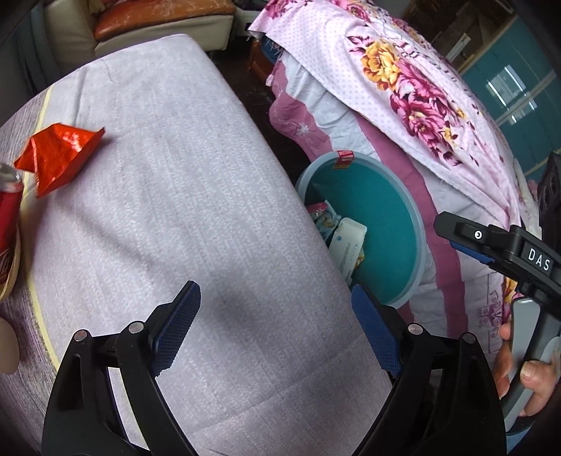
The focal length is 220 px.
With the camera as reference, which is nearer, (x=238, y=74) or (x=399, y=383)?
(x=399, y=383)

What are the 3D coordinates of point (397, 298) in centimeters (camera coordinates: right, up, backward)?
(16.8, -9.5, -25.0)

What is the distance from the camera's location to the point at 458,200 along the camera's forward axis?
0.27 m

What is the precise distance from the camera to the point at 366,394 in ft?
0.46

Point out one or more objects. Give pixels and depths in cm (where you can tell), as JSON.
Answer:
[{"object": "crumpled red wrapper", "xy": [58, 156]}, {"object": "red can", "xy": [9, 214]}, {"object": "bin", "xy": [386, 218], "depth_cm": 36.2}, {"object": "lilac tablecloth", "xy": [175, 175], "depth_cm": 15.5}]

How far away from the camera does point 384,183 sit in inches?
12.87

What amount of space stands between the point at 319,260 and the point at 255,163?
9.5 centimetres

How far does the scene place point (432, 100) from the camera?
0.25 m

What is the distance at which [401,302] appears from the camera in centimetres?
24.2

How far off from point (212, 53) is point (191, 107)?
1.07 metres

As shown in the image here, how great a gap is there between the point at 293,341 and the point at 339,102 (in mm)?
477

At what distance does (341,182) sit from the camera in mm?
360

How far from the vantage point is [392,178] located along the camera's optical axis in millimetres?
312

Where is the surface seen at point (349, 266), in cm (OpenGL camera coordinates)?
(13.0, -6.6, -35.8)

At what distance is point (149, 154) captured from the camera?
0.15 metres

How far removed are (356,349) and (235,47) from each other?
1421 mm

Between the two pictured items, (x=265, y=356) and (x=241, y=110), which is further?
(x=241, y=110)

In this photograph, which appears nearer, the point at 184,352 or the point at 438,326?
the point at 184,352
